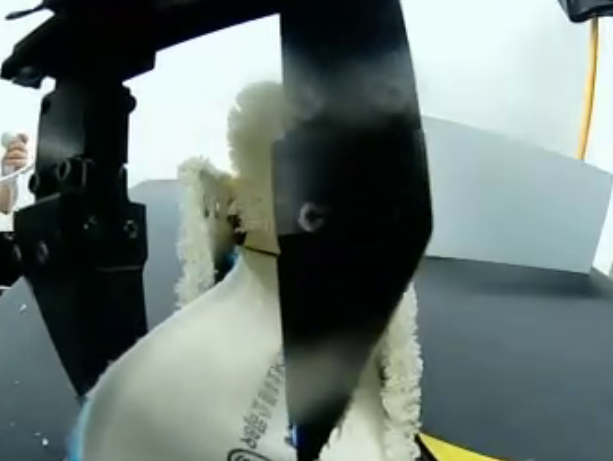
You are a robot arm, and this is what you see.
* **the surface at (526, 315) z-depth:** 28 cm
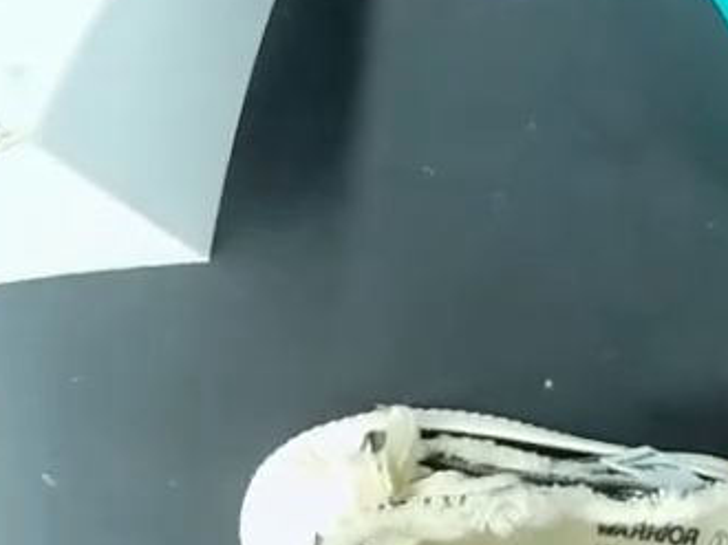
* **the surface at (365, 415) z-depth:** 20 cm
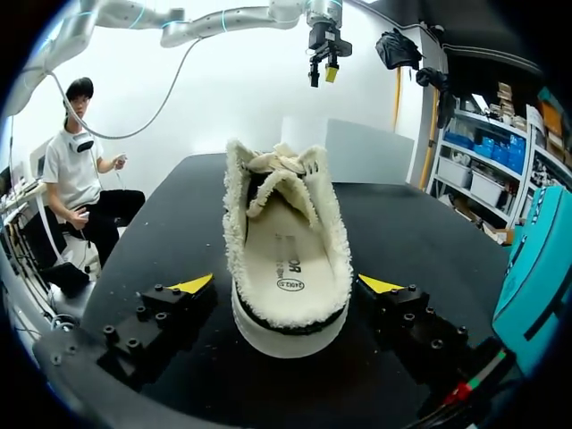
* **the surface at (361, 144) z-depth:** 38 cm
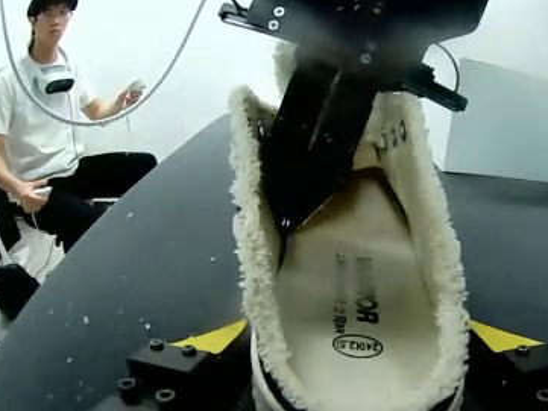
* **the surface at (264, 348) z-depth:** 8 cm
